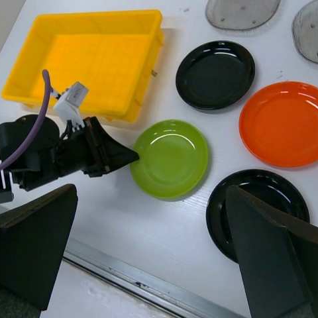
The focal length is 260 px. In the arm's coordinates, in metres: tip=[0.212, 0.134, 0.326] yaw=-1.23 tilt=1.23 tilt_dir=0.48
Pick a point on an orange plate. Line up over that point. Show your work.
Orange plate: at (289, 123)
Going straight down, the gripper lands at: (226, 227)
Gap right in the picture: about 0.116 m
Gap up in the picture: about 0.166 m
Picture right, in the arm's axes = (cos(yaw), sin(yaw)) = (cos(-1.23), sin(-1.23)) = (0.334, -0.942)
Picture up, in the arm's axes = (-sin(yaw), cos(yaw)) = (0.942, 0.334)
Move = gap right * picture right + gap up * picture up = 0.116 * (0.334, -0.942) + 0.166 * (0.942, 0.334) = (0.195, -0.054) m
Target = tip + move = (0.212, 0.134) + (0.195, -0.054) = (0.407, 0.080) m
Distance to move = sqrt(0.195^2 + (-0.054)^2) = 0.202 m
Lined up already (within 0.02 m)? 0.202 >= 0.02, so no
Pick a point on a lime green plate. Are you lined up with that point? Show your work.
Lime green plate: at (170, 158)
Going straight down, the gripper lands at: (226, 227)
Gap right in the picture: about -0.095 m
Gap up in the picture: about 0.127 m
Picture right, in the arm's axes = (cos(yaw), sin(yaw)) = (cos(-1.23), sin(-1.23)) = (0.334, -0.942)
Picture up, in the arm's axes = (-sin(yaw), cos(yaw)) = (0.942, 0.334)
Move = gap right * picture right + gap up * picture up = -0.095 * (0.334, -0.942) + 0.127 * (0.942, 0.334) = (0.088, 0.132) m
Target = tip + move = (0.212, 0.134) + (0.088, 0.132) = (0.300, 0.266) m
Distance to move = sqrt(0.088^2 + 0.132^2) = 0.159 m
Lined up (within 0.02 m)? 0.159 >= 0.02, so no
